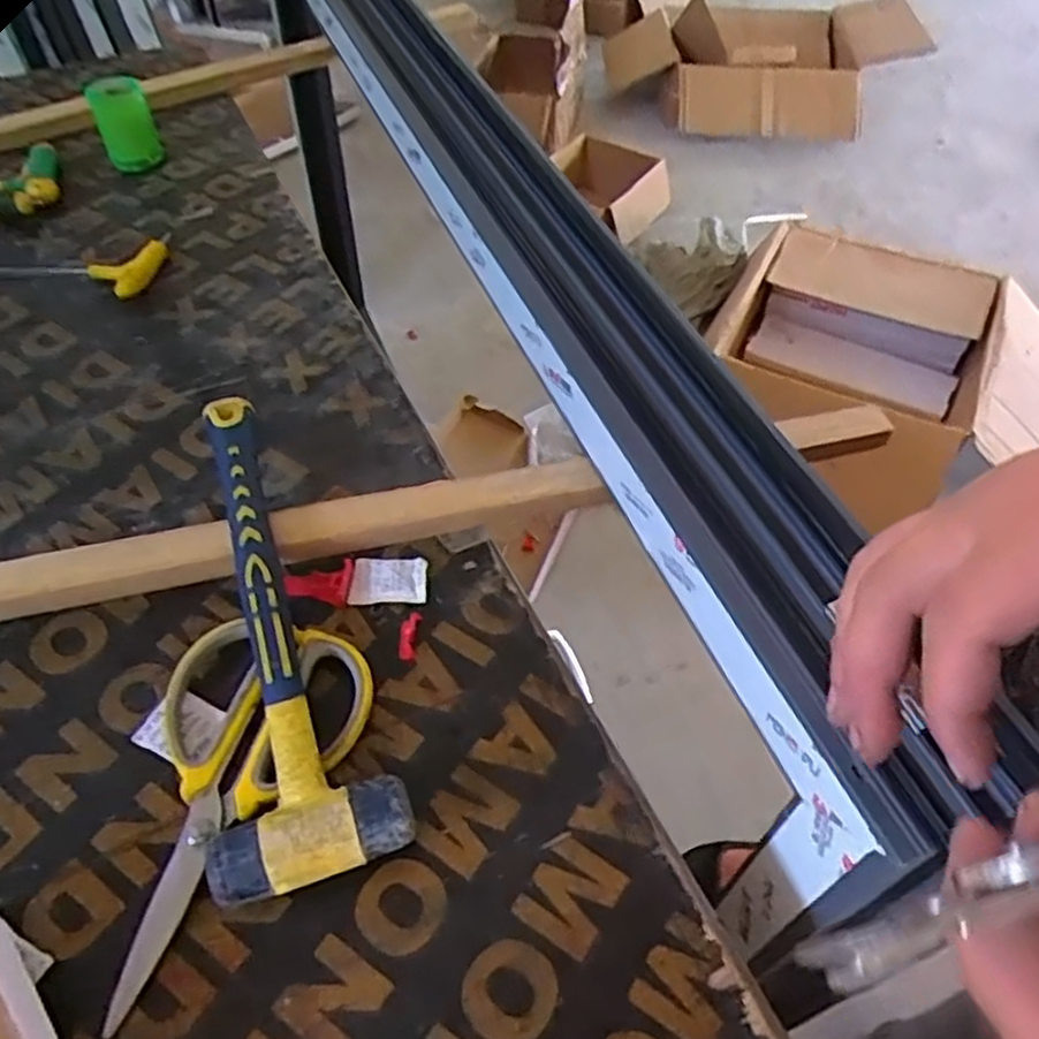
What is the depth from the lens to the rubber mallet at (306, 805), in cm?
38.2
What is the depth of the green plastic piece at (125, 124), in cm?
67.1
